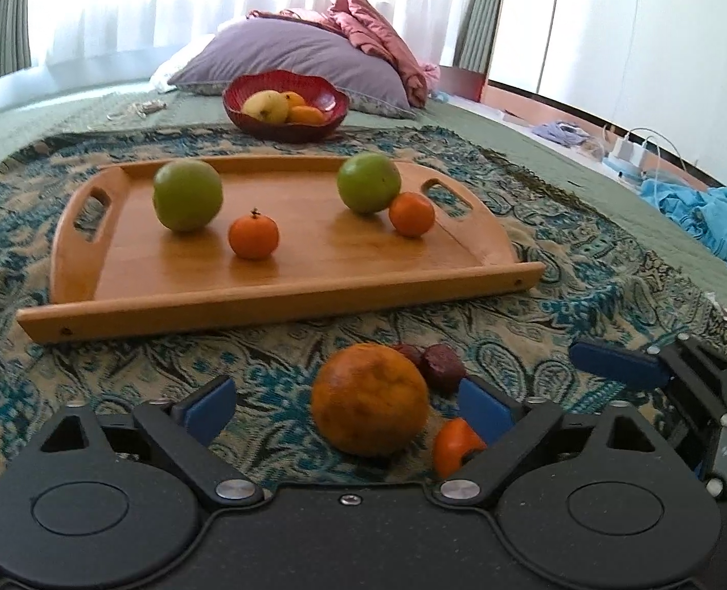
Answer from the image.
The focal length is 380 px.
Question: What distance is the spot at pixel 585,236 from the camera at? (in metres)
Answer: About 0.444m from the camera.

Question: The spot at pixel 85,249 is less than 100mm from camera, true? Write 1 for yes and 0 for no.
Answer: 0

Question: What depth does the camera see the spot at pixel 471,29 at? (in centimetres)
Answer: The spot at pixel 471,29 sits about 151.3cm away.

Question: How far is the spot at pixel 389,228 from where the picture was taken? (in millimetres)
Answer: Approximately 337mm.

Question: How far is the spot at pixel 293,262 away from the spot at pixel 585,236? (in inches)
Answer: About 15.4in, straight-line.

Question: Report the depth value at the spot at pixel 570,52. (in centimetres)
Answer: 110.2cm from the camera.

